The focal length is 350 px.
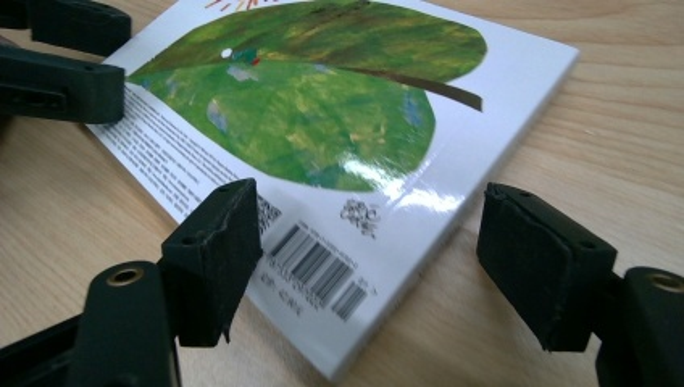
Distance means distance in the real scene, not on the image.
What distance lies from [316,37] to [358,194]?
0.080 metres

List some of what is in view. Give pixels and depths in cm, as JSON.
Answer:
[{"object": "book", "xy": [323, 121], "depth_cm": 11.3}]

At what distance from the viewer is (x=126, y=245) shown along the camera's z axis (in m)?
0.134

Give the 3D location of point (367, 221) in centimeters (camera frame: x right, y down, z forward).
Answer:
(0.7, 0.7, 9.2)

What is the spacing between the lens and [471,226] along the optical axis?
0.110 m

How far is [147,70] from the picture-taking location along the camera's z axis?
0.538ft

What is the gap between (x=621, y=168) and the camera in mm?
113

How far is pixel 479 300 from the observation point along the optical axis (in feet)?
0.336

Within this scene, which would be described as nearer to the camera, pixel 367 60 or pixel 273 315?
pixel 273 315

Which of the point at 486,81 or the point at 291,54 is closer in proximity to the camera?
the point at 486,81

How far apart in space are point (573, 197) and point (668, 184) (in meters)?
0.028

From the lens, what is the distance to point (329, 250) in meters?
0.092

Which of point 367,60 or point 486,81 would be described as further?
point 367,60

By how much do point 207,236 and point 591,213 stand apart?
0.111m

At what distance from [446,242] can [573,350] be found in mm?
49

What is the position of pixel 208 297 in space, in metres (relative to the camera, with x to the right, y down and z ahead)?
(-0.025, 0.020, 0.066)

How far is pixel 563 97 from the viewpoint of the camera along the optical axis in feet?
0.421

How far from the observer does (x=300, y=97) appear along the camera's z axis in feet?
0.405
